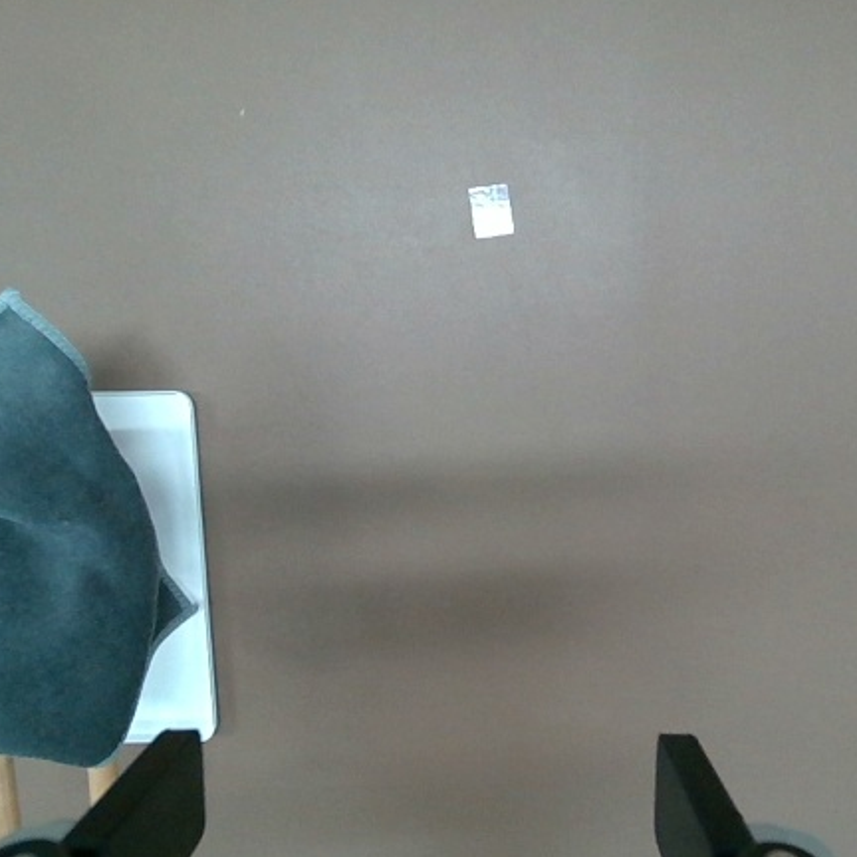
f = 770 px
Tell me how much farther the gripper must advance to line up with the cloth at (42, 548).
About 18.3 cm.

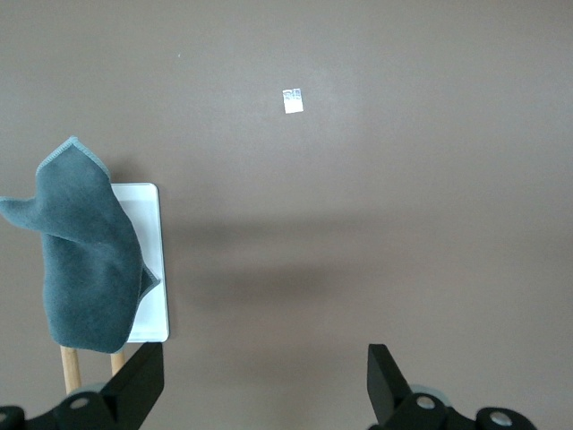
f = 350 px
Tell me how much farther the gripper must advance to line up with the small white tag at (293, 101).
About 32.4 cm.

